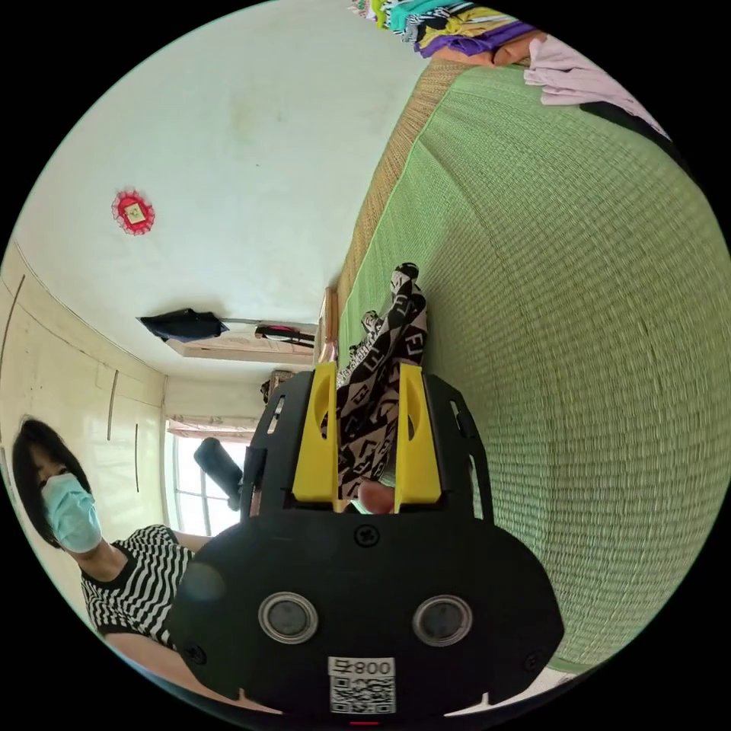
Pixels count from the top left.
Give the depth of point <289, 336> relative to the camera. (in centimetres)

166.7 centimetres.

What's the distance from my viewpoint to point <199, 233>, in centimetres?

69.2 centimetres.

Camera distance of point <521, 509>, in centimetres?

11.9 centimetres.

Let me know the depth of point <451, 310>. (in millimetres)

235 millimetres.

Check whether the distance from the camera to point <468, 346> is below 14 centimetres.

Nope.

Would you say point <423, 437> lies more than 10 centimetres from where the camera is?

Nope.

